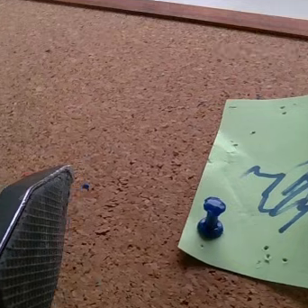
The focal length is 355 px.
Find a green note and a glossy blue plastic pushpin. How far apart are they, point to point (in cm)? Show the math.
Green note: pixel (290, 204), depth ≈ 11.5 cm
Glossy blue plastic pushpin: pixel (210, 217), depth ≈ 10.7 cm
Gap in the image plane ≈ 2.8 cm
Depth gap = 11.5 - 10.7 = 0.8 cm
Straight-line distance = sqrt(gap in the image plane^2 + depth gap^2) = sqrt(2.8^2 + 0.8^2) = 2.9 cm
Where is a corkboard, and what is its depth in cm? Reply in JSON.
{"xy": [47, 77], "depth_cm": 18.2}
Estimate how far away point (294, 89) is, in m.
0.159
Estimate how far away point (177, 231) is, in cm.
11.3
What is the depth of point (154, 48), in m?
0.195
